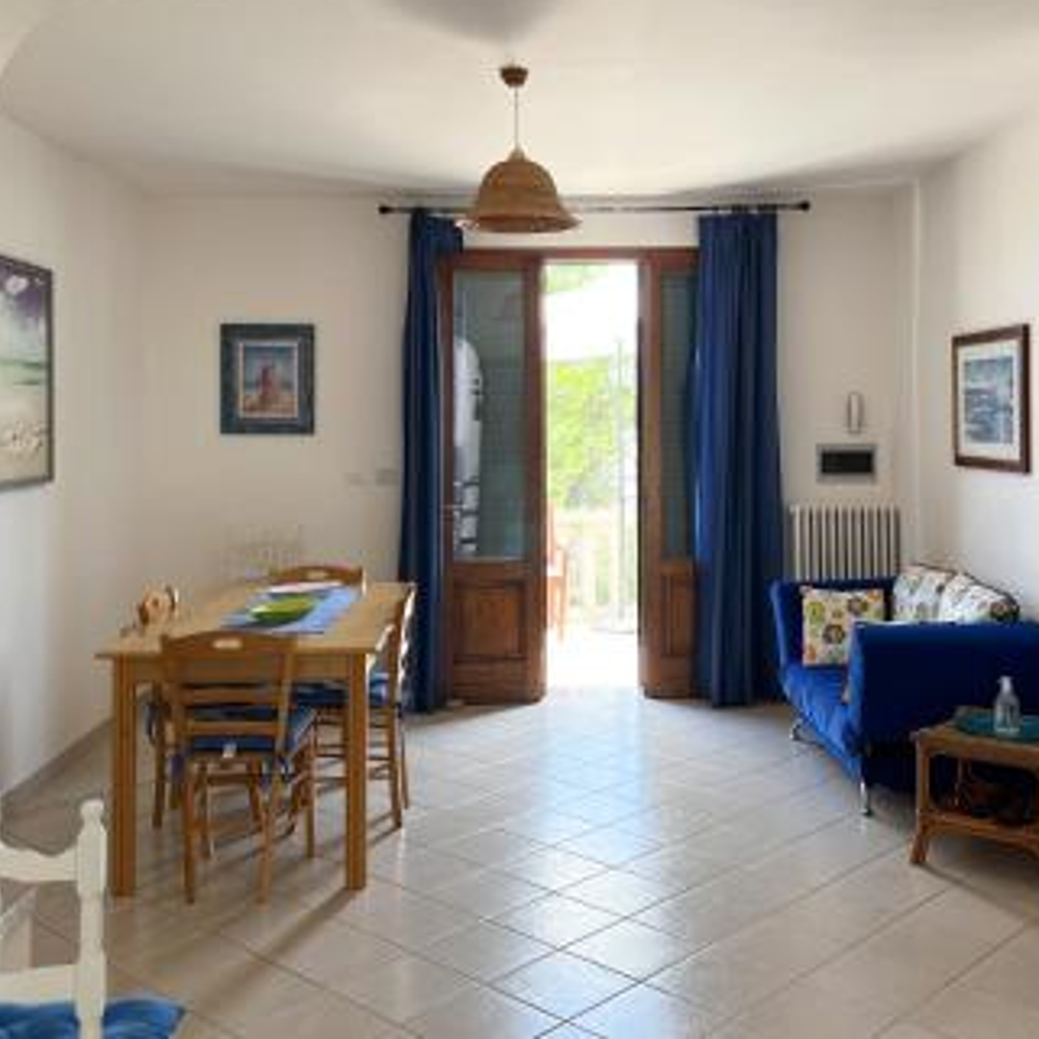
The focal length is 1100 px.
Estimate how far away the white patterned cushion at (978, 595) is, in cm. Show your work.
Opposite edges: (939, 600), (1018, 606)
True size: about 31.4 cm
Size in pixels = sqrt((1018 - 939)^2 + (606 - 600)^2) = 79 px
Distance from the camera = focal length * true size / size in pixels = 1100 * 31.4 / 79 = 437.2 cm
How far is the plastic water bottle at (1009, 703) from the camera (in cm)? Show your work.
Opposite edges: (1007, 675), (1007, 739)
True size: about 21.4 cm
Size in pixels = 739 - 675 = 64 px
Distance from the camera = focal length * true size / size in pixels = 1100 * 21.4 / 64 = 367.8 cm
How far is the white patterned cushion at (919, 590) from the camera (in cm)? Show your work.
Opposite edges: (894, 581), (949, 581)
True size: about 25.2 cm
Size in pixels = 949 - 894 = 55 px
Distance from the camera = focal length * true size / size in pixels = 1100 * 25.2 / 55 = 504.0 cm
